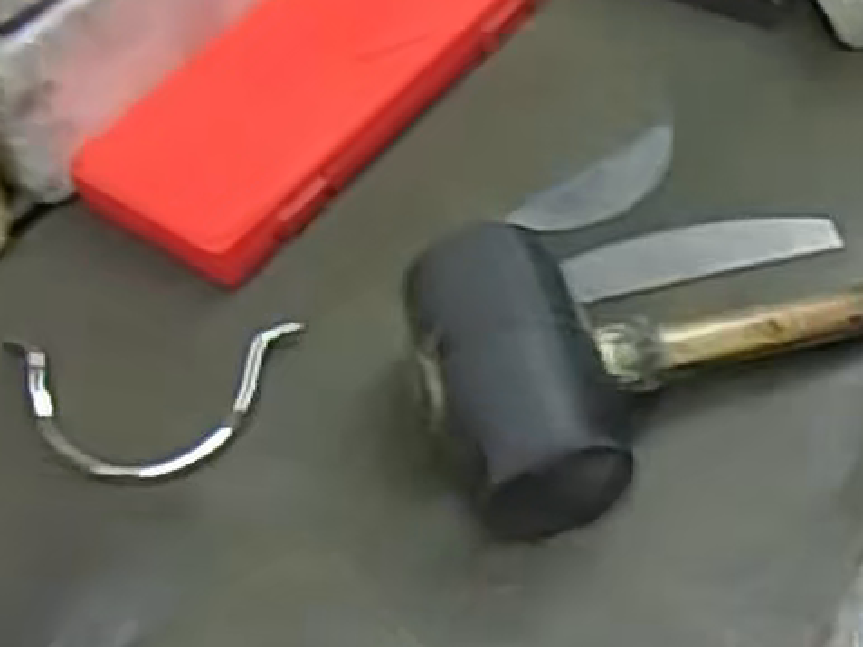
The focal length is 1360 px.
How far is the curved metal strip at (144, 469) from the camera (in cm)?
56.9
